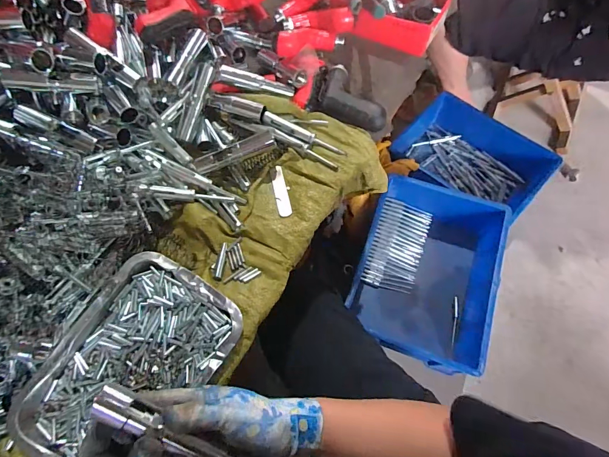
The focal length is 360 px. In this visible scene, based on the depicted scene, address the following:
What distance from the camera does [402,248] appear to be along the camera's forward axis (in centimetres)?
93.5

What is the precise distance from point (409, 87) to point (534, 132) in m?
0.844

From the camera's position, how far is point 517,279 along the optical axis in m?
1.077

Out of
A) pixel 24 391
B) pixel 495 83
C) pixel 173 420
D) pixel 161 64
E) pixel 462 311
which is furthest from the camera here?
pixel 495 83

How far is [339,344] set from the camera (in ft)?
2.029

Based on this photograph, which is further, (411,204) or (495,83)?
(495,83)

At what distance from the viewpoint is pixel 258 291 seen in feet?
1.544

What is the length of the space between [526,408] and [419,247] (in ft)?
1.574

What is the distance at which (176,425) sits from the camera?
28.5 cm

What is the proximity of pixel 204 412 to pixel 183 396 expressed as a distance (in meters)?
0.037

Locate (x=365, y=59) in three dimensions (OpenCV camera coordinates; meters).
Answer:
(0.106, -0.297, 0.633)

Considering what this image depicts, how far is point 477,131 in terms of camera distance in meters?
1.178

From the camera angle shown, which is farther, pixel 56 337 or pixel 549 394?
pixel 549 394

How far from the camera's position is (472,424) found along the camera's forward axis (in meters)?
0.323

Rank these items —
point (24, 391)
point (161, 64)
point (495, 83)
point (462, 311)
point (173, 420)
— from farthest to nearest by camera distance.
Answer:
point (495, 83) → point (462, 311) → point (161, 64) → point (24, 391) → point (173, 420)

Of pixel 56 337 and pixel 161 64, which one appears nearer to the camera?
pixel 56 337

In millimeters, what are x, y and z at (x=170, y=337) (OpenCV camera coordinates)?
(-167, 136, 435)

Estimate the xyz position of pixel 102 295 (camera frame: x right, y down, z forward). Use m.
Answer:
(-0.253, 0.084, 0.434)

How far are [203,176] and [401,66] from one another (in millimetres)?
402

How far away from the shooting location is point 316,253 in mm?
957

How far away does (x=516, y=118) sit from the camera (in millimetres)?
1268

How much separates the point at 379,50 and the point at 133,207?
491 mm

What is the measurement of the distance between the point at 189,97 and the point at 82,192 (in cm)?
20.6
